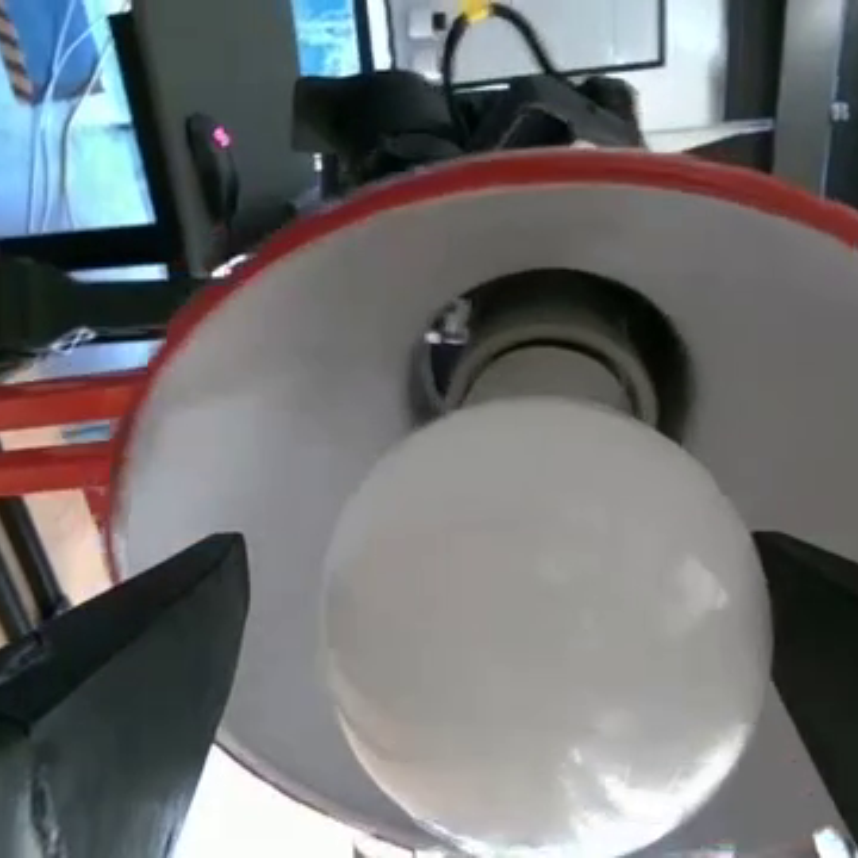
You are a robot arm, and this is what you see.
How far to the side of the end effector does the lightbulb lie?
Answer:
right 3 mm
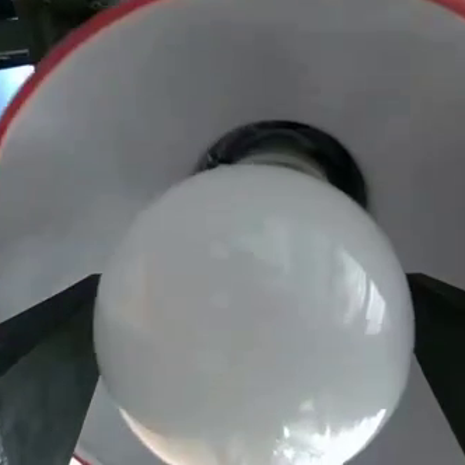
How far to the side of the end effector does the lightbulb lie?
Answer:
left 4 mm
